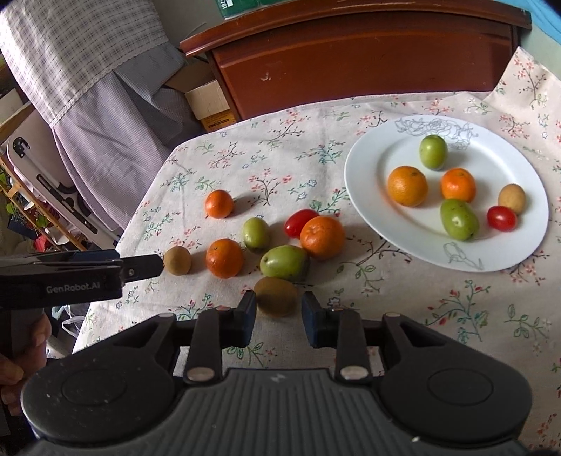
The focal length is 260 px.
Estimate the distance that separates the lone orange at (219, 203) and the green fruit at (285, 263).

11 centimetres

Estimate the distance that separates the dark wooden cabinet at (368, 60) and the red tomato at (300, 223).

25 centimetres

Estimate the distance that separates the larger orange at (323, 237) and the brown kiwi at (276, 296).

5 centimetres

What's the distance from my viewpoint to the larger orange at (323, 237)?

18 centimetres

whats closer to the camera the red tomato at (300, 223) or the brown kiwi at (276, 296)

the brown kiwi

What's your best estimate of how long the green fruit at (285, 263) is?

3 centimetres

